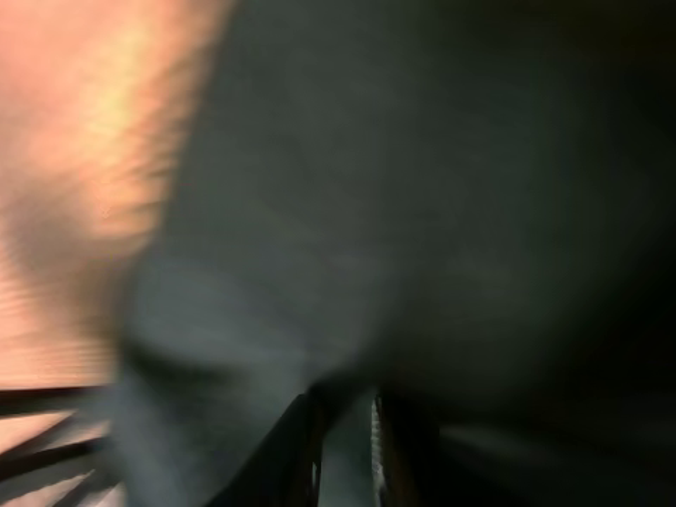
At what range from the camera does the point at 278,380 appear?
13.6 cm

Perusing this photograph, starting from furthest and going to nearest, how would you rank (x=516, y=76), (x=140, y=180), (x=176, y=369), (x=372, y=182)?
1. (x=176, y=369)
2. (x=140, y=180)
3. (x=372, y=182)
4. (x=516, y=76)

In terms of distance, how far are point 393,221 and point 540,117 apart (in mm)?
38

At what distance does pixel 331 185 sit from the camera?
10.9 centimetres

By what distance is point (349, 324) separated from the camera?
0.121 m

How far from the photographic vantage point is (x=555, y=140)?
8.5cm

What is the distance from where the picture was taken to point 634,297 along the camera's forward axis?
90 millimetres

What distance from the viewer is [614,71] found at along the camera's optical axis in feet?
0.250

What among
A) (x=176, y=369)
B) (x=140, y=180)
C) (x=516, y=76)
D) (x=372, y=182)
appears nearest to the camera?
(x=516, y=76)

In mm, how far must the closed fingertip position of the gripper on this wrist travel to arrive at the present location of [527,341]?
45

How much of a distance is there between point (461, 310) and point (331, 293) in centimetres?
3.4

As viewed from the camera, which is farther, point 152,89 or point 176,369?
point 176,369

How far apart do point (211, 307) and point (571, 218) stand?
101 mm

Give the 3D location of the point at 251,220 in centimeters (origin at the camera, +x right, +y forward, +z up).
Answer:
(-2.3, 12.2, 0.9)

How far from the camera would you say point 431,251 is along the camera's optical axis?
0.105 m

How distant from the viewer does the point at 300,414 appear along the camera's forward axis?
0.264 feet

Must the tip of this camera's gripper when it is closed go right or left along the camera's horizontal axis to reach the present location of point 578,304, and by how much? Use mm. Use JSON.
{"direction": "right", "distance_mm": 50}

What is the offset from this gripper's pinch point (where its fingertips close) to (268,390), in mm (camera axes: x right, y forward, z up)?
(-22, 44, -7)

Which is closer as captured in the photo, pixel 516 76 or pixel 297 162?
pixel 516 76

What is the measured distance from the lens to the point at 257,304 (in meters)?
0.132

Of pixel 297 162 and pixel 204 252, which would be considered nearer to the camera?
pixel 297 162

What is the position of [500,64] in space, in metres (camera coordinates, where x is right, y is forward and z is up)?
(0.030, 0.083, 0.035)

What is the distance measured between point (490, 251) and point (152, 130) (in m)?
0.090

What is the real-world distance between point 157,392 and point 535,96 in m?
0.148

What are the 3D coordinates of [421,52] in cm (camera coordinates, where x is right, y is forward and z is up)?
(1.6, 8.7, 3.9)

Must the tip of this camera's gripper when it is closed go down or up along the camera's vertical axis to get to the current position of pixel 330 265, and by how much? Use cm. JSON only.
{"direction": "up", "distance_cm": 3.1}
